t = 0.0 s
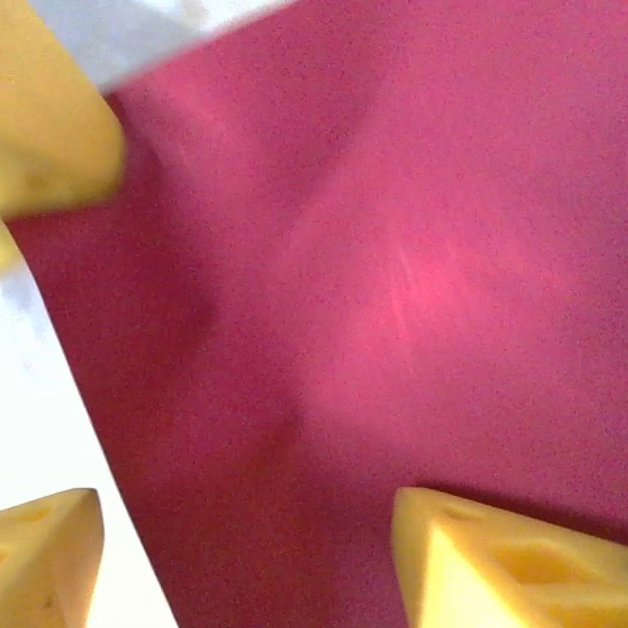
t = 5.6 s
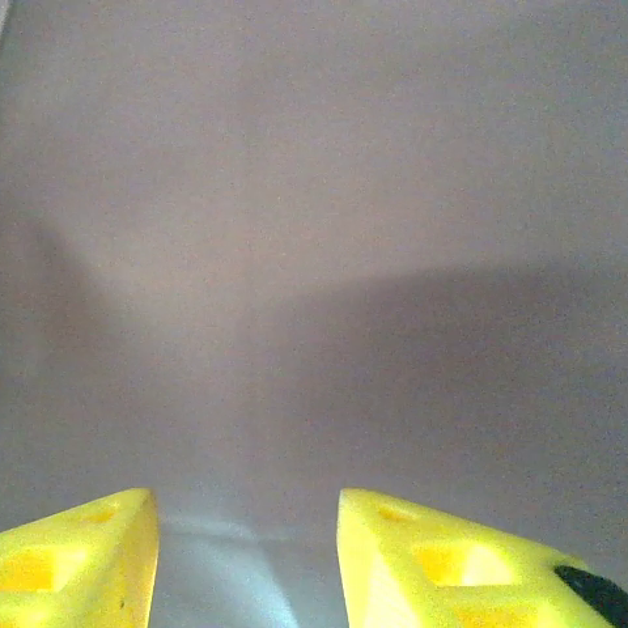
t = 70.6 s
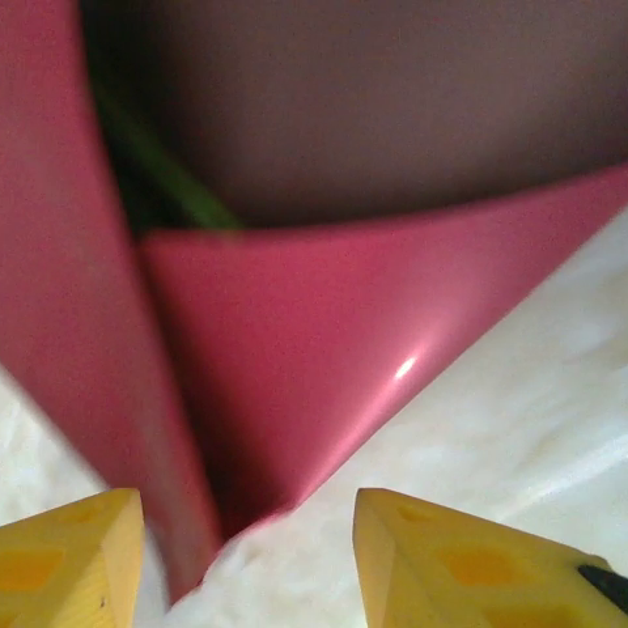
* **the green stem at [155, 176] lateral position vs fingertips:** left 4.0 cm
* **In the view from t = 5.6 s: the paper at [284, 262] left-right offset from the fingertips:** right 1.1 cm
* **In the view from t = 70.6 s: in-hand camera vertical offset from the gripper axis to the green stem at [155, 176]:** up 3.0 cm
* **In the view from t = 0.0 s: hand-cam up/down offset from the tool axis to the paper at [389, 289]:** up 3.6 cm
